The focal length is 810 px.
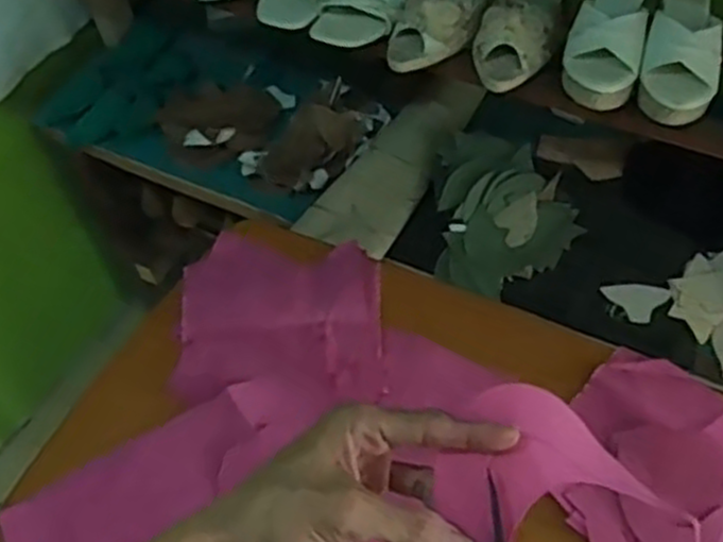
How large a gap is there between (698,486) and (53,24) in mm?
1169

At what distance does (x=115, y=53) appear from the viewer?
1.338m

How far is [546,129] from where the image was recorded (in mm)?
1199

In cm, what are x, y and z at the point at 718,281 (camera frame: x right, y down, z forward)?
(44.6, 1.2, 99.4)

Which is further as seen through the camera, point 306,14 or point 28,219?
point 28,219

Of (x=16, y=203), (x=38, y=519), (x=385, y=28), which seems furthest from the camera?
(x=16, y=203)

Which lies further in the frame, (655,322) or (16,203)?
(16,203)

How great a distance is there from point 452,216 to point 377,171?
0.124 metres

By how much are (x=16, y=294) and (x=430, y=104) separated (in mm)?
849

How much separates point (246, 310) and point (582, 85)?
0.442 m

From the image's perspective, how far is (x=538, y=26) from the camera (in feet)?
2.968

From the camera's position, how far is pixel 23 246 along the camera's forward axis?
1.445 m

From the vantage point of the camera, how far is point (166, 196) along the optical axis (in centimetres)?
138.7

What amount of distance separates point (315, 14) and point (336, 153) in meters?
0.228

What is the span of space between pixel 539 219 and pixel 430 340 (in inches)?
10.64

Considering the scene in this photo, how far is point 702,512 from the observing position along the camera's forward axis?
76.0cm

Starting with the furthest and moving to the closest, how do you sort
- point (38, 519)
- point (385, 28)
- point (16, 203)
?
point (16, 203) → point (385, 28) → point (38, 519)

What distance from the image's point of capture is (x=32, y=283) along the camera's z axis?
1.508 m

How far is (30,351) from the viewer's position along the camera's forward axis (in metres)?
1.586

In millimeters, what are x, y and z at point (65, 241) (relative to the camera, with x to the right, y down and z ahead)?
(-538, -56, 1508)

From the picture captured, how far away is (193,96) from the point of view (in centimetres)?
128.5

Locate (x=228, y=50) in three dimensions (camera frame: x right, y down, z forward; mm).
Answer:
(-217, -364, 1325)
